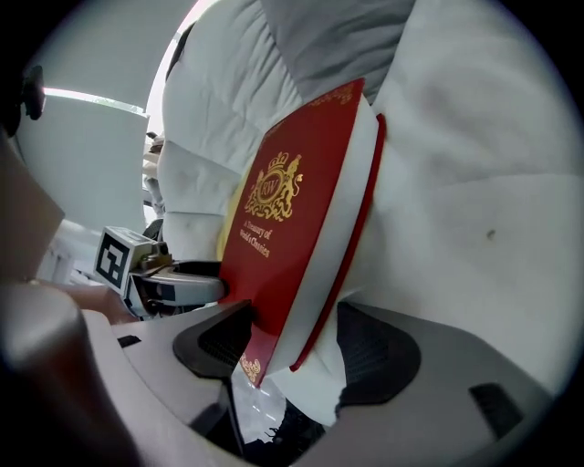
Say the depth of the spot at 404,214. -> Around 69 millimeters
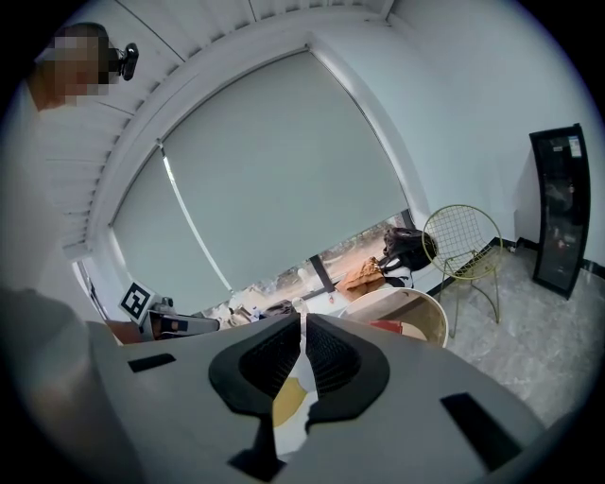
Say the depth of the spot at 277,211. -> Around 1044 millimeters
